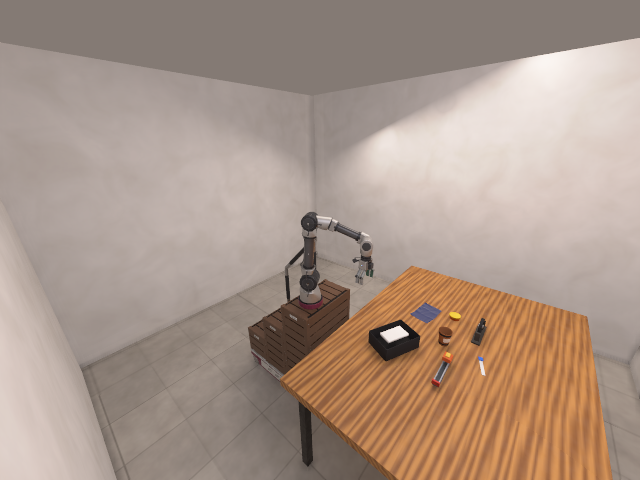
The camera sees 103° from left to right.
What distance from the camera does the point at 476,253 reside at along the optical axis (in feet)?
9.525

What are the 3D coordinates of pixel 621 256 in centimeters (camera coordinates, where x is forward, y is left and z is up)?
(216.6, -256.2, -14.0)

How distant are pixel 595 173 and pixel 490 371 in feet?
6.564

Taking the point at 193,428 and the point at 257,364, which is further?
the point at 257,364

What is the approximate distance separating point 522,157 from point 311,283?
234.6 centimetres

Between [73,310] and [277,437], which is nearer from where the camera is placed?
[277,437]

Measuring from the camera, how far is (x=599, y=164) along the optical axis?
2.102 metres

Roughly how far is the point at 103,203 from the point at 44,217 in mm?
384

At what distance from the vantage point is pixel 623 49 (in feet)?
6.129

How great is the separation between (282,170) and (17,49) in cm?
248.8

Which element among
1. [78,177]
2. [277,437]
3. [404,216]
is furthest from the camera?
[404,216]

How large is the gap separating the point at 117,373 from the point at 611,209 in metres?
4.546

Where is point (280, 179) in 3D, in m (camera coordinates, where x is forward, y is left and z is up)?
(3.694, 0.573, 0.877)

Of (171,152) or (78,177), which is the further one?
(171,152)

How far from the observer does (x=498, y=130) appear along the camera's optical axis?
2.468 metres

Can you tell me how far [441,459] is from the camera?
1030 millimetres

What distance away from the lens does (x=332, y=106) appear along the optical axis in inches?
141.62

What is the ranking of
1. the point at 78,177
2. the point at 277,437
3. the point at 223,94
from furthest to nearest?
1. the point at 223,94
2. the point at 78,177
3. the point at 277,437

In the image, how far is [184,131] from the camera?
102.93 inches

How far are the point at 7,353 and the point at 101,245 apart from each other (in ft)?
6.959

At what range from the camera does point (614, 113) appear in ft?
6.487

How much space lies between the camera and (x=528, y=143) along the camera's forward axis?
2.352 metres

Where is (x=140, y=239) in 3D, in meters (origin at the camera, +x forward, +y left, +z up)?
(2.532, 1.784, 0.005)
